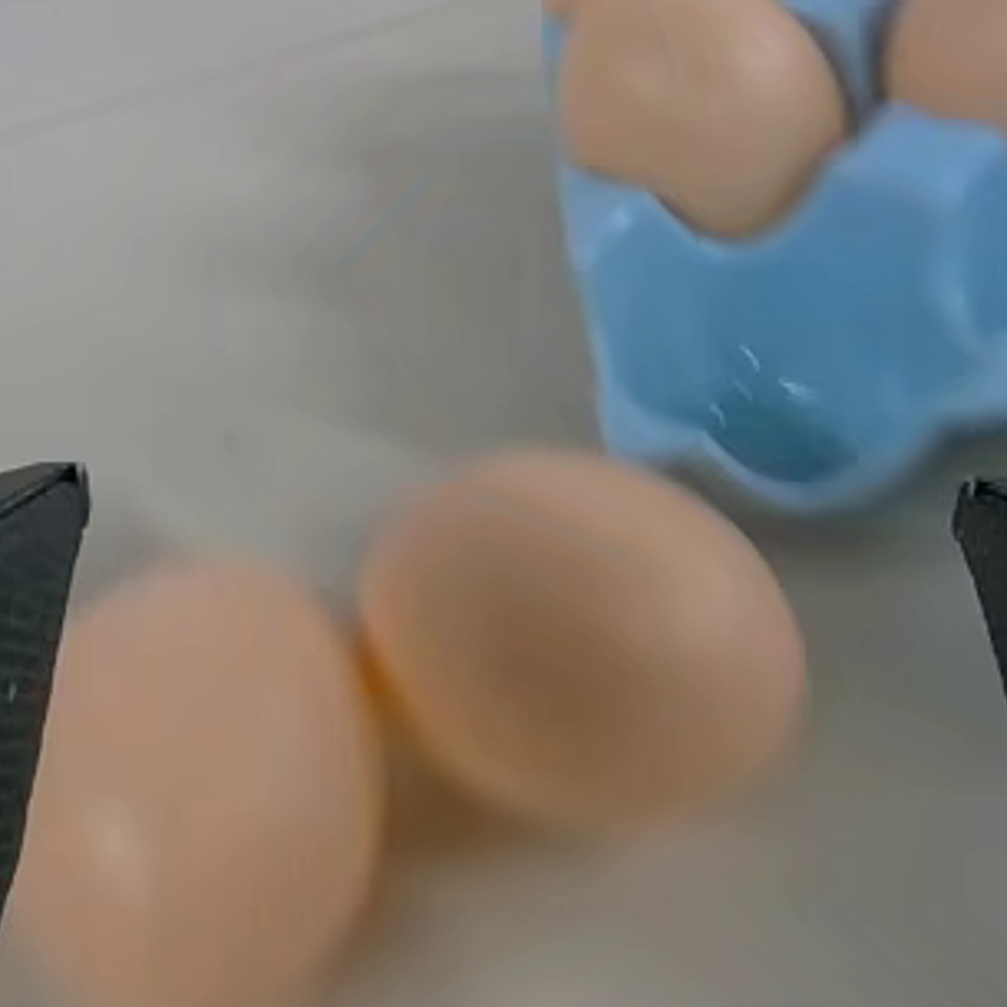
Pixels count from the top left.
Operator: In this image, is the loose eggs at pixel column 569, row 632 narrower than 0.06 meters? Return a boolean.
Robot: true
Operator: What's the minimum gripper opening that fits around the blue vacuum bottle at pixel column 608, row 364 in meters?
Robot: This photo doesn't show any blue vacuum bottle.
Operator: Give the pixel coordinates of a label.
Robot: There isn't a label in this view.
